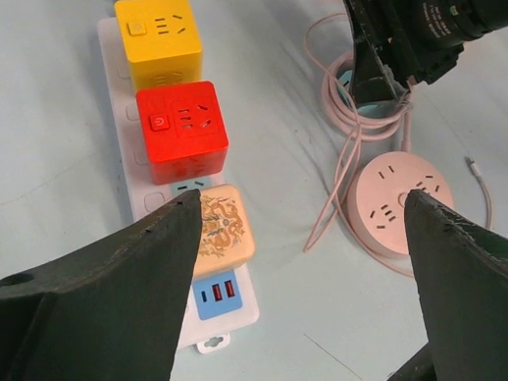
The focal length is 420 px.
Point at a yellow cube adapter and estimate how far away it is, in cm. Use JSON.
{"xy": [158, 27], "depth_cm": 33.6}
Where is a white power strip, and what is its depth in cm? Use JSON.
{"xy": [204, 334], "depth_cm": 32.1}
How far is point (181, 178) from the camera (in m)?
0.348
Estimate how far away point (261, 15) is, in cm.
47.2
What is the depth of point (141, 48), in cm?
32.6
